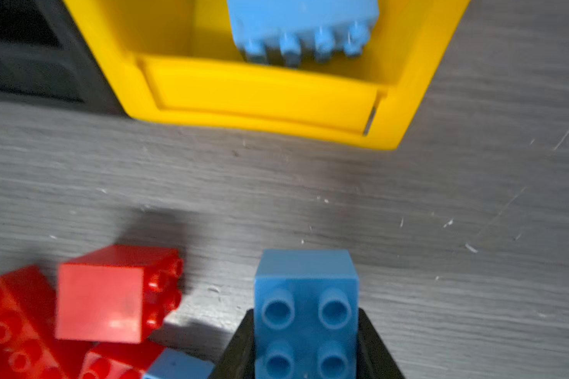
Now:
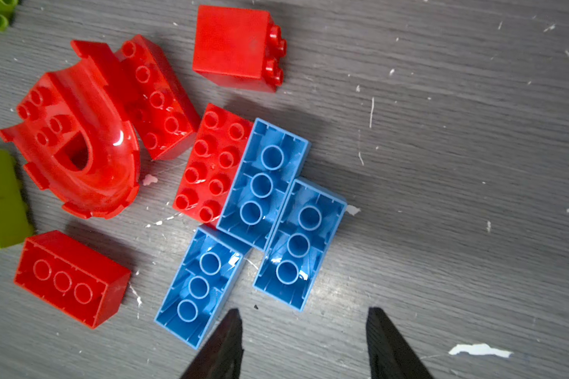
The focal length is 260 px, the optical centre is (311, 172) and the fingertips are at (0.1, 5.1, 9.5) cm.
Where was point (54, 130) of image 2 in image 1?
out of view
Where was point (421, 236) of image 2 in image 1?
out of view
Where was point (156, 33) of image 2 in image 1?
[30, 249]
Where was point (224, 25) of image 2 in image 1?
[91, 286]
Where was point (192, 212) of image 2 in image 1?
out of view
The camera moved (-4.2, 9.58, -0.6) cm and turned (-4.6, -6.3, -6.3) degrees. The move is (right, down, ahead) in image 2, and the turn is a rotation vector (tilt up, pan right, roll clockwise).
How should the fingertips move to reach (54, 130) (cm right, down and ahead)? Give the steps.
Match in image 1: out of view, so can't triangulate
Estimated depth: about 14.6 cm
Right of the camera: about -14.5 cm
Down from the camera: about -2.2 cm
Offset = (right, down, depth) - fingertips = (-14.5, -2.2, 14.6) - (0.1, 5.1, 9.5) = (-14.6, -7.3, 5.1) cm
Between the fingers? no
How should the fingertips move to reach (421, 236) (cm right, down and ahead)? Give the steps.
Match in image 1: out of view, so can't triangulate
Estimated depth: about 15.5 cm
Right of the camera: about 6.6 cm
Down from the camera: about 3.6 cm
Offset = (right, down, depth) - fingertips = (6.6, 3.6, 15.5) - (0.1, 5.1, 9.5) = (6.5, -1.5, 6.0) cm
Between the fingers? no
